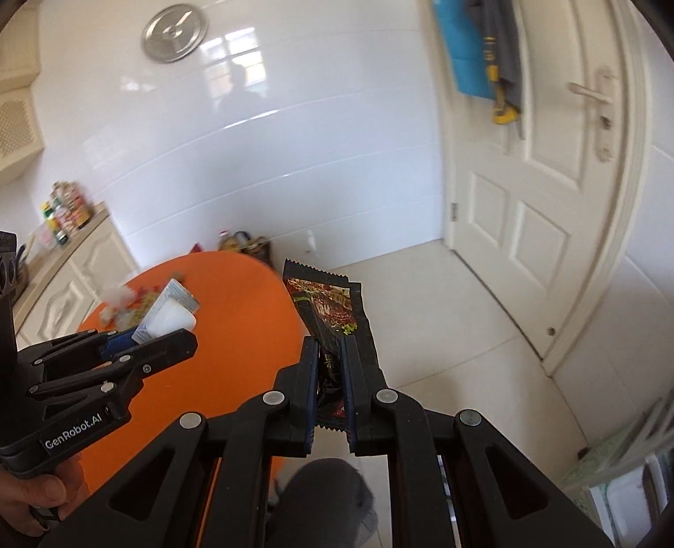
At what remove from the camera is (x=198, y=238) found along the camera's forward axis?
126.8cm

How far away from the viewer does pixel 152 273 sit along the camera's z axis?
509 mm

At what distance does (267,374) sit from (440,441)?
25.0cm

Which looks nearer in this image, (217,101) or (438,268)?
(217,101)

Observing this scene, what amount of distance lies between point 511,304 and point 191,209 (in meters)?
1.57

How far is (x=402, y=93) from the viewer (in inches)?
41.13

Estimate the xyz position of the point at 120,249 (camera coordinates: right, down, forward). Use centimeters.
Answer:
(-113.4, -13.4, 109.8)

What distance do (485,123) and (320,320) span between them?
3.622ft

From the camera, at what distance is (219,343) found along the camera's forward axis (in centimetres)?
32.8

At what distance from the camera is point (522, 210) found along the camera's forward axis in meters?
0.83

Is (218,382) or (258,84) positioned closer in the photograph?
(218,382)

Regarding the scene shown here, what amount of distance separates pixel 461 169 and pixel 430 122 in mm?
284

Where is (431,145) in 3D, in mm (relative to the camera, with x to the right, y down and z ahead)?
(489, -656, 1233)

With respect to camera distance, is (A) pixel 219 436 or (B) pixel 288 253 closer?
(A) pixel 219 436

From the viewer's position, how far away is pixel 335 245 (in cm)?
149.0

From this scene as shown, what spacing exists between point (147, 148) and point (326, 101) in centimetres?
84.6

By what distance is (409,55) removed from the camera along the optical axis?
0.92 meters

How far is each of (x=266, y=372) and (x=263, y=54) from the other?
46.38 inches

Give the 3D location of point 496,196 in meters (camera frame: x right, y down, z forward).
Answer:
(0.666, -0.320, 0.962)

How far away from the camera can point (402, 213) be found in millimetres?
1455

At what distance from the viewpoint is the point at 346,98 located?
1.03m

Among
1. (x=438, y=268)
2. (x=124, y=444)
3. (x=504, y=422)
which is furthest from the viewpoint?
(x=438, y=268)

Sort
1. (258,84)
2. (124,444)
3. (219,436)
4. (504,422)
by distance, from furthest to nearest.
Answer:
(258,84), (504,422), (124,444), (219,436)
